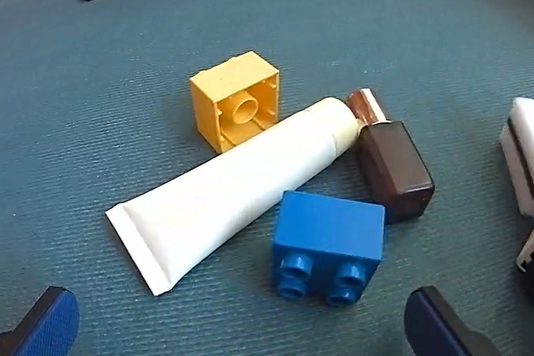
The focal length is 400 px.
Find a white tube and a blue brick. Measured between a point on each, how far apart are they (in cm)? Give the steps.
White tube: at (168, 229), depth ≈ 13.4 cm
Blue brick: at (329, 243), depth ≈ 10.7 cm
Gap in the image plane ≈ 4.9 cm
Depth gap = 13.4 - 10.7 = 2.7 cm
Straight-line distance = sqrt(gap in the image plane^2 + depth gap^2) = sqrt(4.9^2 + 2.7^2) = 5.6 cm
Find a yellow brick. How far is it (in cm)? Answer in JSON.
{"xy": [235, 92], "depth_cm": 14.9}
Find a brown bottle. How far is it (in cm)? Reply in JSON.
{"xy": [393, 168], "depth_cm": 13.7}
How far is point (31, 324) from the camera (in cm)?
8.6
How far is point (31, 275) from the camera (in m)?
0.137
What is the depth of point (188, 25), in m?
0.248
